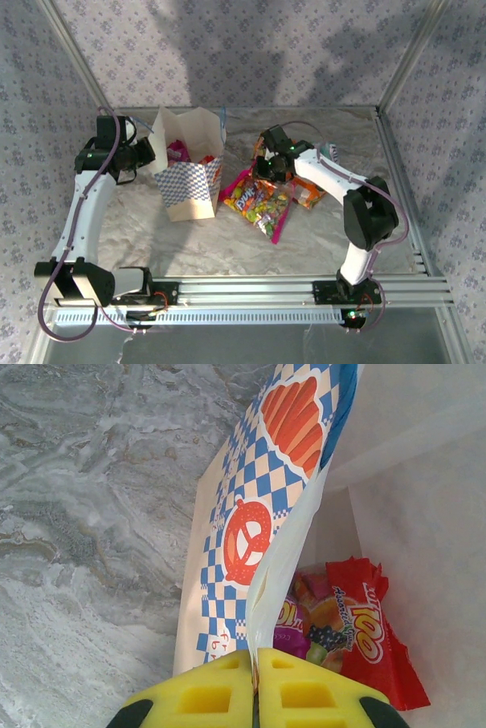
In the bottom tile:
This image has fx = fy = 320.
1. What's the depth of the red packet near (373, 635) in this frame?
25.0 centimetres
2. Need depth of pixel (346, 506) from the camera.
38.7 centimetres
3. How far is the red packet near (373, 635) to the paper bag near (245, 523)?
16.3 centimetres
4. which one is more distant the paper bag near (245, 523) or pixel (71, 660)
pixel (71, 660)
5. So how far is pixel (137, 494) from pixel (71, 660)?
17.2 centimetres
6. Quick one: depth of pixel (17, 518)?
29.5 centimetres
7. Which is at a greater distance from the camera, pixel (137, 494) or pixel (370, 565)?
pixel (137, 494)
